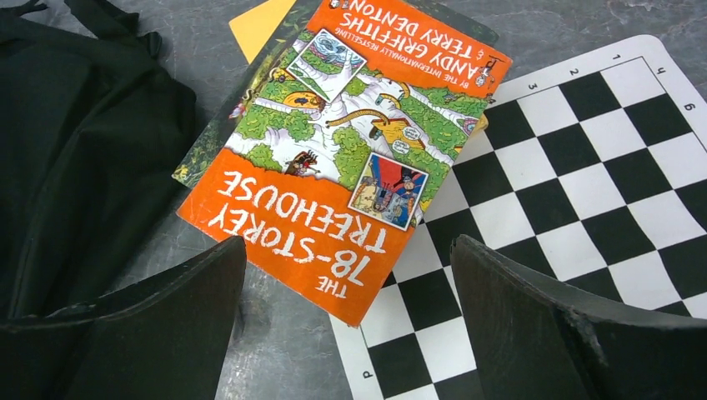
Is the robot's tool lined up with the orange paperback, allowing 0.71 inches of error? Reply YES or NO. NO.
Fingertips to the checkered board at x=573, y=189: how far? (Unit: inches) 8.6 inches.
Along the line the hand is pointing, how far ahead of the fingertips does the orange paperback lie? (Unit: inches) 2.8 inches.
